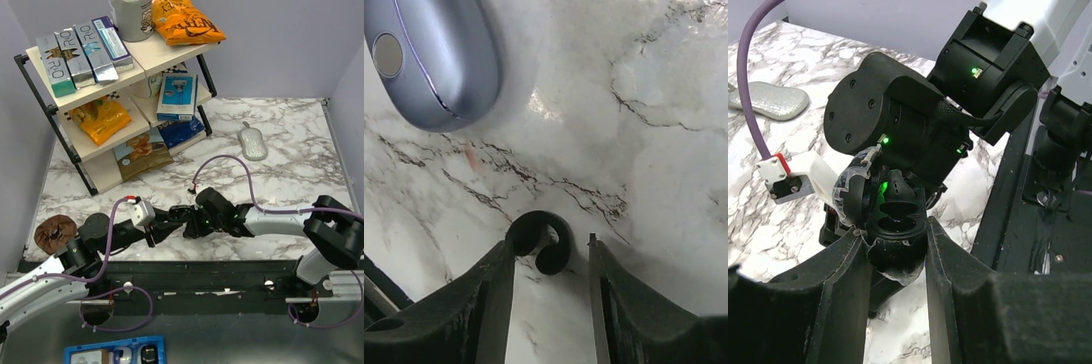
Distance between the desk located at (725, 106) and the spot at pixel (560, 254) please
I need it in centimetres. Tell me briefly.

Around 8.1 centimetres, point to point.

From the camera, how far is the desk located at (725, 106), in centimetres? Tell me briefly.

Depth: 12.3 centimetres.

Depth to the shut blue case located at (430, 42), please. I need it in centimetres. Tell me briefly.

13.9 centimetres.

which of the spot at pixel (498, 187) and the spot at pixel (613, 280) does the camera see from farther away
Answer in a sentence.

I'd go with the spot at pixel (498, 187).

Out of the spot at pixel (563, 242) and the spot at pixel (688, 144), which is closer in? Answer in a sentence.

The spot at pixel (688, 144) is nearer.

